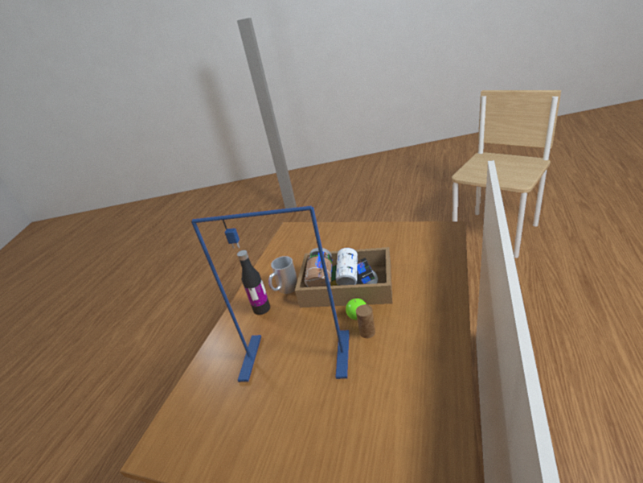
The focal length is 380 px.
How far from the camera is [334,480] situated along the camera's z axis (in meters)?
0.788

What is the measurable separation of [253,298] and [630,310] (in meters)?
1.802

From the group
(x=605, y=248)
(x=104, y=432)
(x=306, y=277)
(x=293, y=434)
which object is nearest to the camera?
(x=293, y=434)

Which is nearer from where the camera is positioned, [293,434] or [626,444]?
[293,434]

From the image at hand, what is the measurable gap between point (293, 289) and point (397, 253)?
0.403 m

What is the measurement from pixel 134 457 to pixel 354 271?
757 mm

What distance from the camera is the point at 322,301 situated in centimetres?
121.6

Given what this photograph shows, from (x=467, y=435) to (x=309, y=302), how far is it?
58.2cm

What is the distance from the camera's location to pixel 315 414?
3.014ft

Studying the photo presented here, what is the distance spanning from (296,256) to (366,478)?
854mm

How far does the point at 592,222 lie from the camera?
2.412 meters

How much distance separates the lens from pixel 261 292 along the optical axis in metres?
1.211

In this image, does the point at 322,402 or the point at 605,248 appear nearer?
the point at 322,402

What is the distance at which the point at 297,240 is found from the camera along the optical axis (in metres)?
1.591

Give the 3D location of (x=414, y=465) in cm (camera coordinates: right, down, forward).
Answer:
(19.2, 46.3, 78.5)

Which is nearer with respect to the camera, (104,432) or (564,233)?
(104,432)

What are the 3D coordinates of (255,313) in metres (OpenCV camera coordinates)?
(-0.216, 0.237, 1.250)

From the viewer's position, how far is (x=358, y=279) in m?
1.237

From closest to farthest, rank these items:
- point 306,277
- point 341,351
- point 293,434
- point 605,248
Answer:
point 293,434 < point 341,351 < point 306,277 < point 605,248

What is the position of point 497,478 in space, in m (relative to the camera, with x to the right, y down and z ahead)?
(0.459, 0.619, 0.992)

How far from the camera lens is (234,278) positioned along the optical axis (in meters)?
2.589

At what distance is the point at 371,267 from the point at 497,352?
1.607ft

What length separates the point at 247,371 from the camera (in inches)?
41.30
